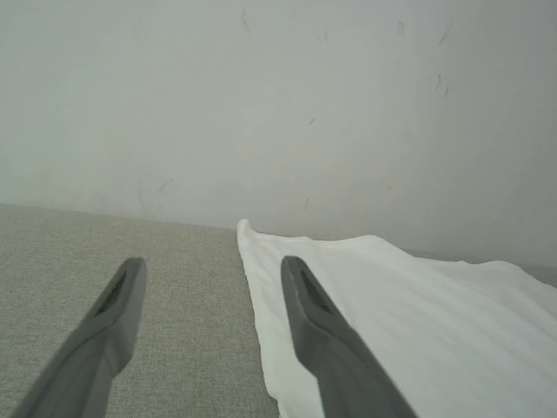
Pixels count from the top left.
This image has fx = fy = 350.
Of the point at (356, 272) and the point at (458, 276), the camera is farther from the point at (458, 276).
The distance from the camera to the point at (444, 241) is 65.5 centimetres.
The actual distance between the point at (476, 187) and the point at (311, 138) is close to 29.6 centimetres.
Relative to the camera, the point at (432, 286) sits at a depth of 36.0 centimetres.
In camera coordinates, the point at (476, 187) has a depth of 61.2 centimetres.
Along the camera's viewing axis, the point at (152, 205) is 51.9 centimetres out.
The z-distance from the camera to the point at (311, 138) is 51.8 centimetres.
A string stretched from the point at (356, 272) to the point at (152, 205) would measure 32.2 centimetres.
